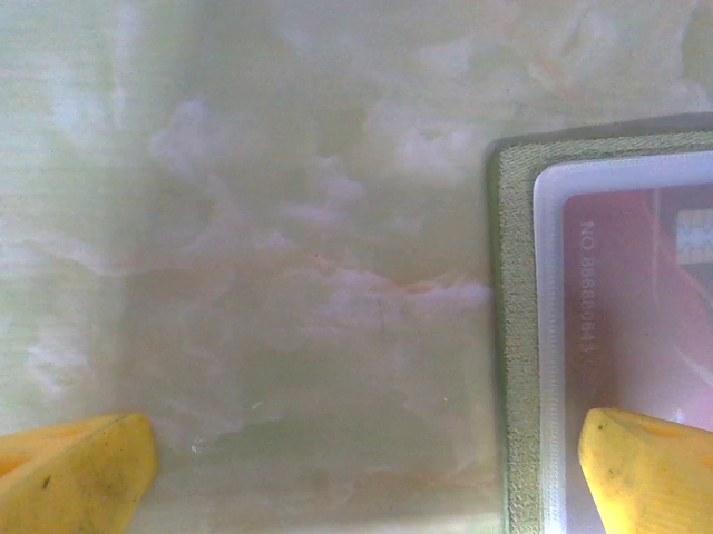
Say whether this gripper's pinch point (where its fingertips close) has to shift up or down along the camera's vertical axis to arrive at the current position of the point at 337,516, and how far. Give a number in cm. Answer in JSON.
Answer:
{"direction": "down", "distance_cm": 2.7}

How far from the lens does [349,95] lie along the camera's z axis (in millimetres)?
87

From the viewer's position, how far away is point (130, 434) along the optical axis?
92mm

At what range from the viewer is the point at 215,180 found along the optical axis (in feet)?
0.286

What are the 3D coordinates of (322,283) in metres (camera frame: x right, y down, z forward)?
(-0.007, 0.003, 0.091)

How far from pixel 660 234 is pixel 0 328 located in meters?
0.139

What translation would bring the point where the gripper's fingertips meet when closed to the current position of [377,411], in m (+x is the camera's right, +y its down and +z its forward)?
(0.003, 0.002, 0.000)

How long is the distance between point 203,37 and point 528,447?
11.1cm

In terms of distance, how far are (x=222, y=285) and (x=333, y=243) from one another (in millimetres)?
24

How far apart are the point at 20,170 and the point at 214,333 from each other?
4.9 cm

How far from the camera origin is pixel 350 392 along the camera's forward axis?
9.5 cm

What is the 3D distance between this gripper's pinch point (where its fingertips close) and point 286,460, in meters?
0.021

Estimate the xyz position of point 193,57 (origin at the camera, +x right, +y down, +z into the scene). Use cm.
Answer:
(-3.2, -4.1, 8.4)

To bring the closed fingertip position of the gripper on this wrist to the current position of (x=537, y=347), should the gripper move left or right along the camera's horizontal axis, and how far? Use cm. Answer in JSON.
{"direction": "right", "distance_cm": 3.9}

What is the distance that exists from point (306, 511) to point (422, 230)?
0.220ft

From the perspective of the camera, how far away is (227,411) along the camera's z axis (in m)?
0.093

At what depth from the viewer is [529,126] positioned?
0.091m

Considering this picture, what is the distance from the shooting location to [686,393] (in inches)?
3.92

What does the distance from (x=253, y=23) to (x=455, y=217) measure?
5.5 cm

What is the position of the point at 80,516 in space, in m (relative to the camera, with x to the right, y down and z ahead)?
(-0.049, 0.045, 0.077)

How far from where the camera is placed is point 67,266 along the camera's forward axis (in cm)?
8.7

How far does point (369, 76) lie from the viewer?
0.087 m
